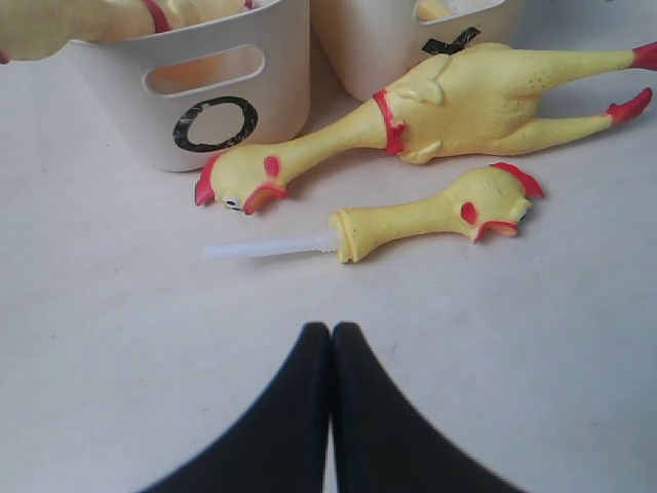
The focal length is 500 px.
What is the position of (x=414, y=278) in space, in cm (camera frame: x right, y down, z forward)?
(6.3, 4.0, 36.7)

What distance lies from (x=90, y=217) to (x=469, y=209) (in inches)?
11.56

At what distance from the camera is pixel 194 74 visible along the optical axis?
352 millimetres

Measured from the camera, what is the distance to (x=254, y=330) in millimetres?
351

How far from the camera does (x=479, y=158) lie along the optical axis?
421 mm

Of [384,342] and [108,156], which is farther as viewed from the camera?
[108,156]

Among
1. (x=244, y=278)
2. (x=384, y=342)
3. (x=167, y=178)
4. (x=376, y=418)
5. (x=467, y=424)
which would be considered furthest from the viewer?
(x=167, y=178)

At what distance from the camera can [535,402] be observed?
0.320 meters

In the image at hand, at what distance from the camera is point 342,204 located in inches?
15.83

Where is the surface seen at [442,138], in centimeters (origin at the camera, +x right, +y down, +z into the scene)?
(8.9, -6.6, 38.9)

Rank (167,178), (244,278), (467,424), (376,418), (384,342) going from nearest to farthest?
(376,418) < (467,424) < (384,342) < (244,278) < (167,178)

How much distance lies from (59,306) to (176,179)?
13.0 cm

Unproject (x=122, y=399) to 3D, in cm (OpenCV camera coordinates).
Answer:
(-13.3, 11.4, 33.1)

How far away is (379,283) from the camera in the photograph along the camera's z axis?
366 millimetres

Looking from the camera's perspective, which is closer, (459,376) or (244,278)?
(459,376)

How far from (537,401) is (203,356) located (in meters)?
0.218

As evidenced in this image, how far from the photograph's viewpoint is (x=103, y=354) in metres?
0.346

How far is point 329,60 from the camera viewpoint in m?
0.486

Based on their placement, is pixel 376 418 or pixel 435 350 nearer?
pixel 376 418

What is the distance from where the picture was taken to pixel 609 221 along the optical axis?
15.21 inches

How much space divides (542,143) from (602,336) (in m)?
0.155

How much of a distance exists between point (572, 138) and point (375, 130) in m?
0.169

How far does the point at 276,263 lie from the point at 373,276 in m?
0.073
